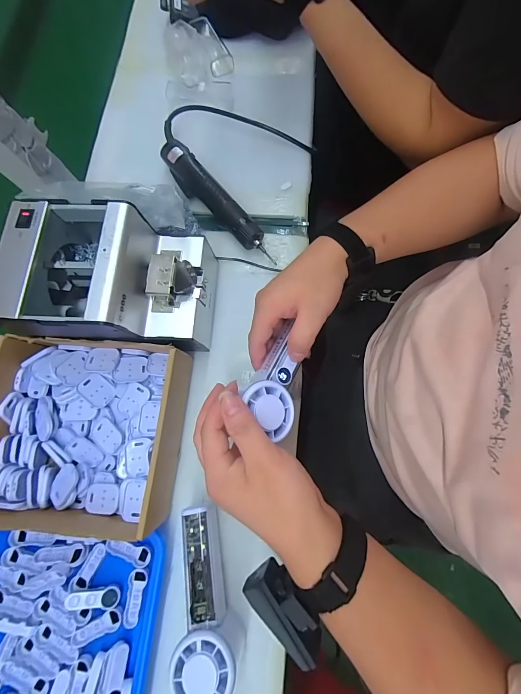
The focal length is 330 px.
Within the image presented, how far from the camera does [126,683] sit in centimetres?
37.0

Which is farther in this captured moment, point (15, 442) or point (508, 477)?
point (15, 442)

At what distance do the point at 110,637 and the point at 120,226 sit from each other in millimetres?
415

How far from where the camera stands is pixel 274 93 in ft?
1.65

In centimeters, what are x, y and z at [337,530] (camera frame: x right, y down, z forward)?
(6.5, 14.5, 27.8)

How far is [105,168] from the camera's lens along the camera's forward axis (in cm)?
49.2

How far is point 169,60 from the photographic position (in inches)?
20.23

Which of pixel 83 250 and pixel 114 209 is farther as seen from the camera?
pixel 83 250

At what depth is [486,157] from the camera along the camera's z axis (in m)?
0.30

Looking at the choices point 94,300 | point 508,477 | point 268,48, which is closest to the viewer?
point 508,477

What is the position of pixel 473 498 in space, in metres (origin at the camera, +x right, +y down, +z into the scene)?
(0.150, 0.103, 0.230)

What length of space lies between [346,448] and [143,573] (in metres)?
0.29

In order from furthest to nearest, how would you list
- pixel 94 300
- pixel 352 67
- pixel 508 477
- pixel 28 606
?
1. pixel 28 606
2. pixel 352 67
3. pixel 94 300
4. pixel 508 477

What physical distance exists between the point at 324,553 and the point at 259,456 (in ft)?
0.28

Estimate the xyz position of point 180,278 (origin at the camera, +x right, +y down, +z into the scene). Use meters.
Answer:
(-0.086, -0.079, 0.361)

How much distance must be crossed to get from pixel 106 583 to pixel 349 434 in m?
0.34

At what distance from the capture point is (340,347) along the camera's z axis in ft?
1.75

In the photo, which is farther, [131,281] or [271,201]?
[271,201]

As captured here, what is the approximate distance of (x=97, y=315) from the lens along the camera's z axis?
0.30m

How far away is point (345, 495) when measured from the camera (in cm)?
46.1

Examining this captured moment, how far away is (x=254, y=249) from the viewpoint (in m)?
0.44

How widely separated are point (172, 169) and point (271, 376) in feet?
1.11

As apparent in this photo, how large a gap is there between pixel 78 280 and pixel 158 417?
173 mm
